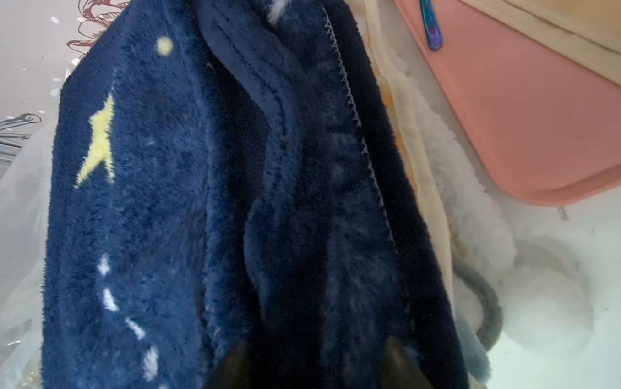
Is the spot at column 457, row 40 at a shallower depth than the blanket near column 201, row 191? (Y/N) N.
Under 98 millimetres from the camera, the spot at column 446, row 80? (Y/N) N.
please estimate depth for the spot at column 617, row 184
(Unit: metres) About 0.180 metres.
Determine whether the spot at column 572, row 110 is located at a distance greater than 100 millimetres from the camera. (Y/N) Y.
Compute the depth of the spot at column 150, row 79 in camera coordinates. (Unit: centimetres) About 17.8 centimetres.
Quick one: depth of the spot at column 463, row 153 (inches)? About 8.5 inches.
